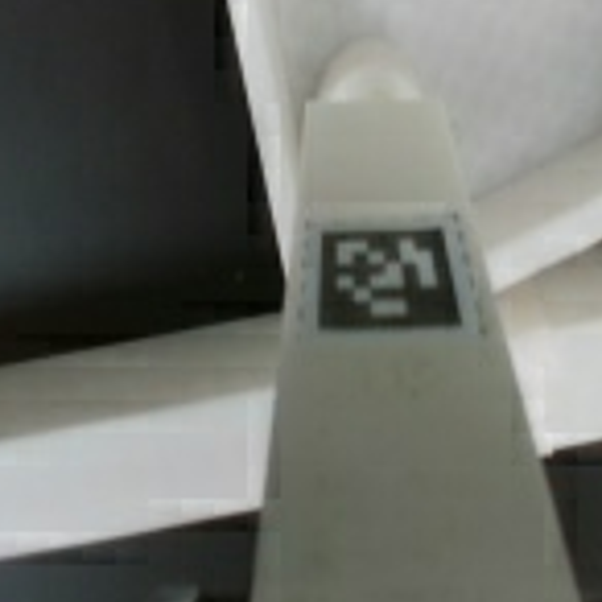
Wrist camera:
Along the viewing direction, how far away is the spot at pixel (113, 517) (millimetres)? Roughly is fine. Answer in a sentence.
I'd say 185 mm.
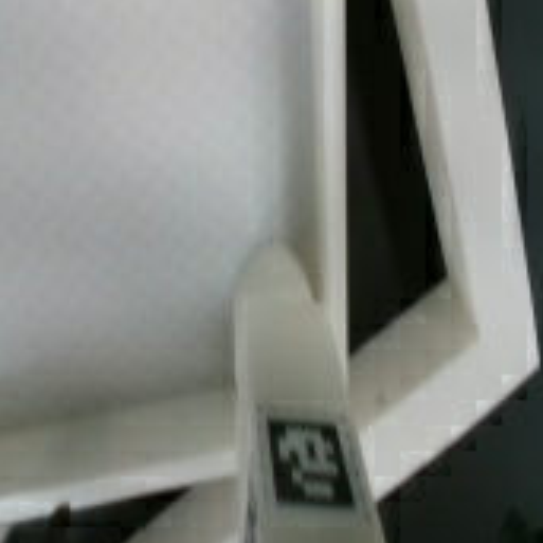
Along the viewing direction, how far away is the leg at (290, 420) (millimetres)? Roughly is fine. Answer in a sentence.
I'd say 141 mm.
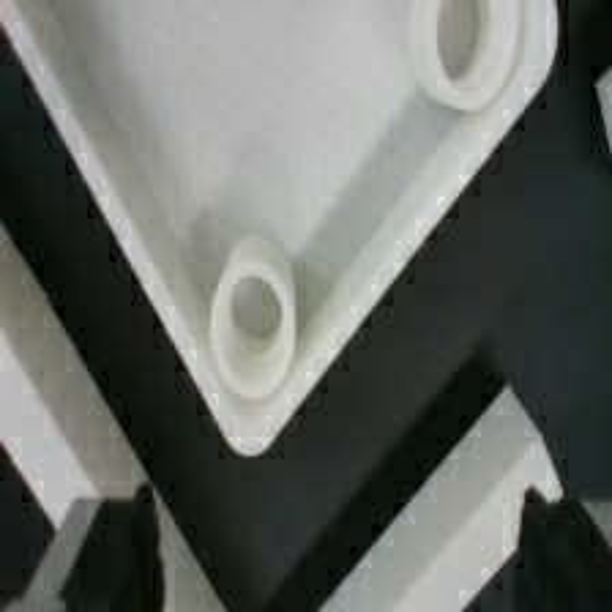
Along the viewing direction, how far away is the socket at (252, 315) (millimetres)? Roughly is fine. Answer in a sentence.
I'd say 192 mm.
